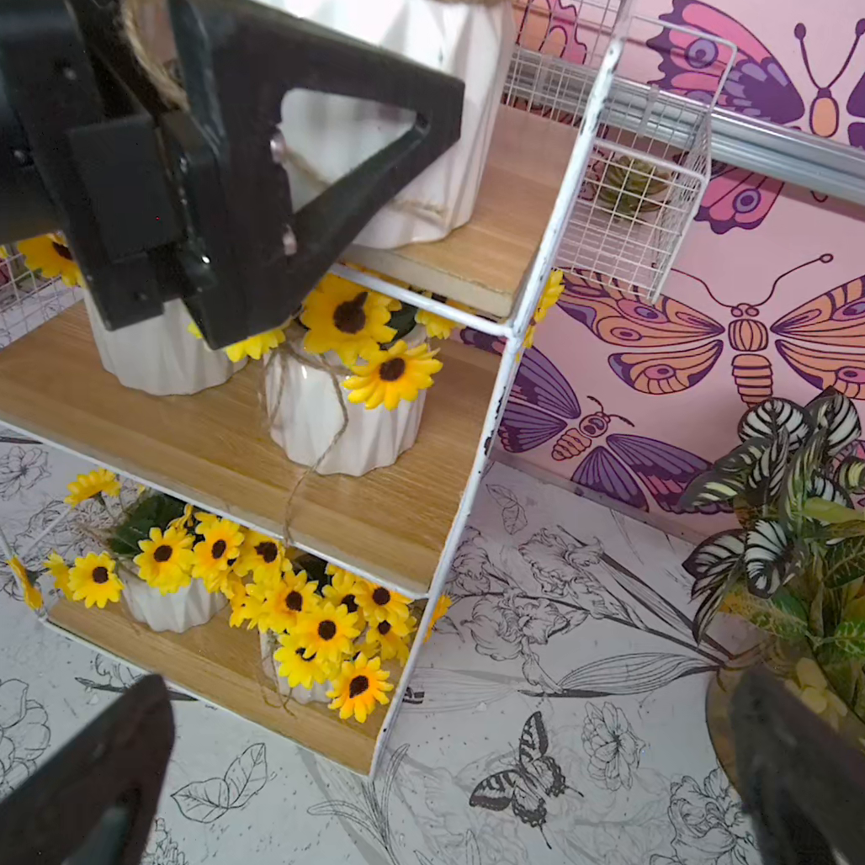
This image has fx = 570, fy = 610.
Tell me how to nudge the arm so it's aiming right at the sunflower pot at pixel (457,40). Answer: 0.000 meters right, then 0.097 meters up
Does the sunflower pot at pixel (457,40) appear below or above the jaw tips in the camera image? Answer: above
